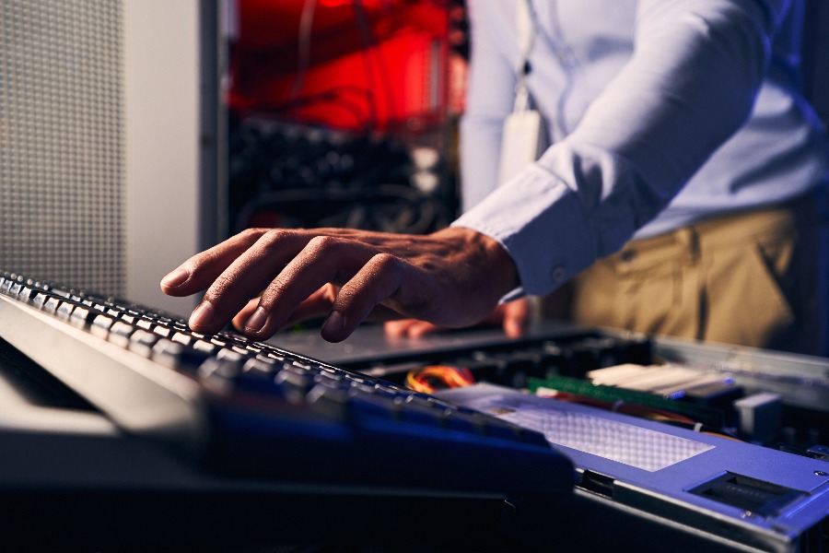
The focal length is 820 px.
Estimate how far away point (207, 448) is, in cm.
44.0
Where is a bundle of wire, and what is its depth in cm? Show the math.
Location: (438, 378)
Endpoints: (406, 380), (472, 376)
Apparent size = sqrt((472 - 406)^2 + (380 - 376)^2) = 66 px
Real size ≈ 7.0 cm
Depth = focal length * real size / apparent size = 820 * 7.0 / 66 = 87.0 cm
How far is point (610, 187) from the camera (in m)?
0.974
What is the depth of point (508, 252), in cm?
91.4
